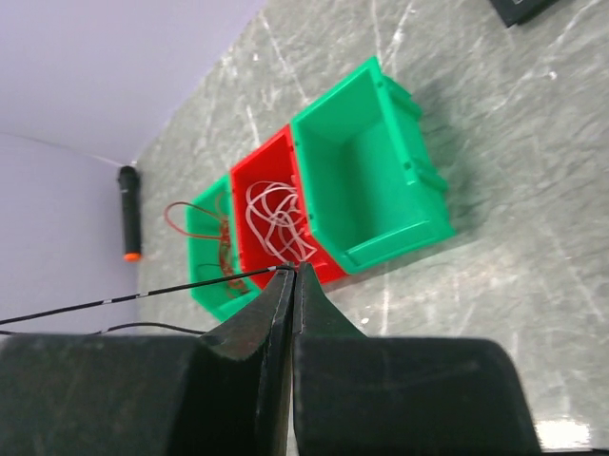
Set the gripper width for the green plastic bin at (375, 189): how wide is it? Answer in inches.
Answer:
5.0 in
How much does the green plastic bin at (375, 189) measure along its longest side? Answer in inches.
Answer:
7.2 in
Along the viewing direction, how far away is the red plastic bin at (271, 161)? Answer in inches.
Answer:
18.8 in
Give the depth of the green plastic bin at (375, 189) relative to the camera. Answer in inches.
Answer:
16.7 in
